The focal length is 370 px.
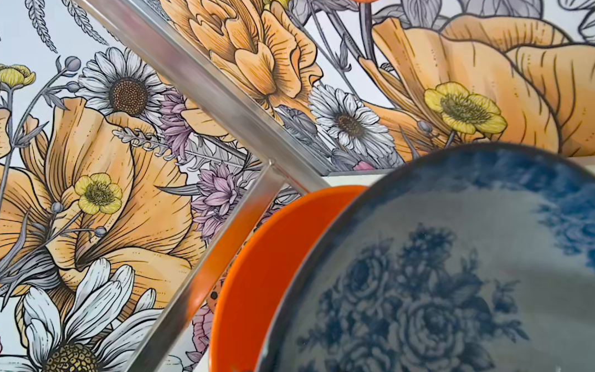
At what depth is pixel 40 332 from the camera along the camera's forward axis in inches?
20.52

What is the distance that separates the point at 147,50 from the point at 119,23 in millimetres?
16

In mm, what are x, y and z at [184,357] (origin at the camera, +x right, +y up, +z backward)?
(-178, -253, -590)

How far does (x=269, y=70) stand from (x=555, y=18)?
0.334m

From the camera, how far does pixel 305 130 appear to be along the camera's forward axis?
0.566 metres

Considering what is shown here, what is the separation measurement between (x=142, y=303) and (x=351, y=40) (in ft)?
1.549

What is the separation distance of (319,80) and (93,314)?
1.479 feet

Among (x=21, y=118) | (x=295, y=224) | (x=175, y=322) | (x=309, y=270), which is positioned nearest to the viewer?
(x=309, y=270)

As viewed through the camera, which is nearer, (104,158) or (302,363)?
(302,363)

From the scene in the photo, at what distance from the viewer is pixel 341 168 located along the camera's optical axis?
0.606m

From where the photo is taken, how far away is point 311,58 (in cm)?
38.5

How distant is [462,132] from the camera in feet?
1.064

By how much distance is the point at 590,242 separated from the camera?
0.342 feet

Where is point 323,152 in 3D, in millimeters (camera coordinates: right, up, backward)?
(41, 50, -599)

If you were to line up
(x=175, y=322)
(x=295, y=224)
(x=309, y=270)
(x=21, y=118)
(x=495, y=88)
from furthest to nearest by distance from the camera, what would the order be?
1. (x=21, y=118)
2. (x=495, y=88)
3. (x=175, y=322)
4. (x=295, y=224)
5. (x=309, y=270)

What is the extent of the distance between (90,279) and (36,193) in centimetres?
13.6

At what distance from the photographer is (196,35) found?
52.6 cm

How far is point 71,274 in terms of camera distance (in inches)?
21.03

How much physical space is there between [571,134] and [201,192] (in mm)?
488

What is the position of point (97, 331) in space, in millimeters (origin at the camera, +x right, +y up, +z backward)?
(-293, -199, -546)

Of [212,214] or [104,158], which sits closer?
[104,158]

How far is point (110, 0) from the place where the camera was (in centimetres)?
17.4

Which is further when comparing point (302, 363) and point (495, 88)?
point (495, 88)
